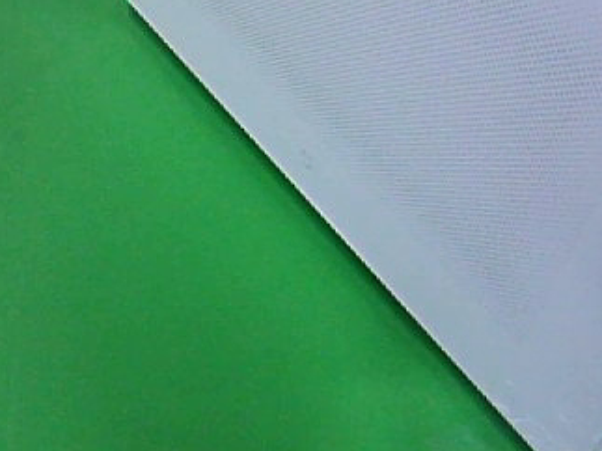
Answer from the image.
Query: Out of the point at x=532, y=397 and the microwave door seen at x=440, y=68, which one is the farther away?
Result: The point at x=532, y=397 is more distant.
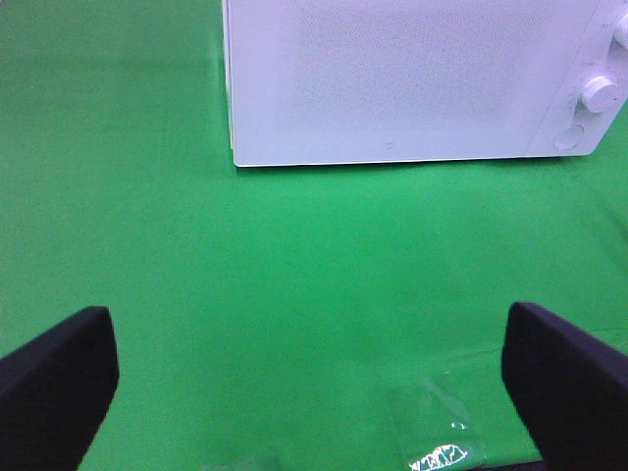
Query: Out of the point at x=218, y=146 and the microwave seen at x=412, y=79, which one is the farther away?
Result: The point at x=218, y=146 is more distant.
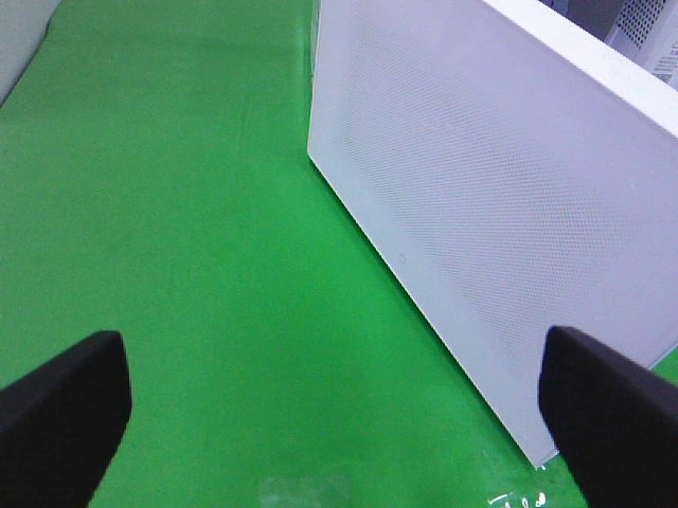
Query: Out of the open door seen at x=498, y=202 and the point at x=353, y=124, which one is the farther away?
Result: The point at x=353, y=124 is more distant.
